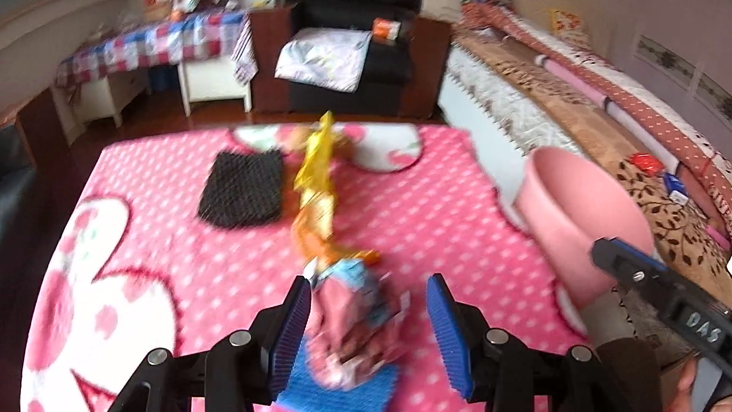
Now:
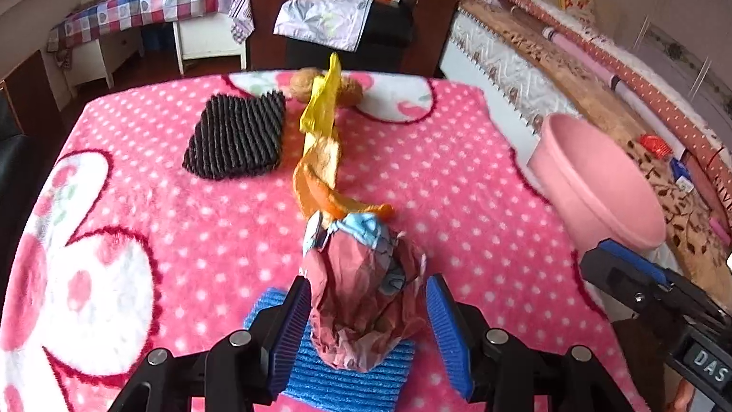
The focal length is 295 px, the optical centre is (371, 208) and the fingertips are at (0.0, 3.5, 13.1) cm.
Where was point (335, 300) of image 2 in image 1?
[327, 331]
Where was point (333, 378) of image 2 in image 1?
[326, 398]
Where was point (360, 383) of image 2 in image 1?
[349, 402]
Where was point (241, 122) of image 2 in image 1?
[247, 177]
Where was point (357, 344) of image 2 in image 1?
[347, 365]
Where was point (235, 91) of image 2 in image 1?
[240, 147]
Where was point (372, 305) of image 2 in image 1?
[359, 335]
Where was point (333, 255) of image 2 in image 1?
[326, 295]
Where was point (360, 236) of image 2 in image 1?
[349, 279]
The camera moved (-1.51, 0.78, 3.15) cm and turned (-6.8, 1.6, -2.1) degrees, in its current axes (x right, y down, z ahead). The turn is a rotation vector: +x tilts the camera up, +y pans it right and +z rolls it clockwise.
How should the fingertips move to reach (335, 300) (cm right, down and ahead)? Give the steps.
Same point in image 1: (327, 331)
Lens distortion: too large to triangulate
Depth ≈ 13.2 cm
Right of the camera = (x - centre x) · depth / focal length = (335 - 371) · 13.2 / 295 = -1.6 cm
Down from the camera = (y - centre y) · depth / focal length = (300 - 208) · 13.2 / 295 = 4.1 cm
Offset = (right, down, depth) - fingertips = (-1.6, 4.1, 13.2) - (0.0, 3.5, 13.1) = (-1.6, 0.6, 0.1) cm
Would closing now pinch that exact spot? yes
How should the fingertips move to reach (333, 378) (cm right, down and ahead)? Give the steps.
Same point in image 1: (326, 398)
Lens distortion: too large to triangulate
Depth ≈ 12.8 cm
Right of the camera ≈ -1.9 cm
Down from the camera ≈ 8.4 cm
Offset = (right, down, depth) - fingertips = (-1.9, 8.4, 12.8) - (0.0, 3.5, 13.1) = (-1.9, 4.9, -0.3) cm
Would closing now pinch that exact spot? no
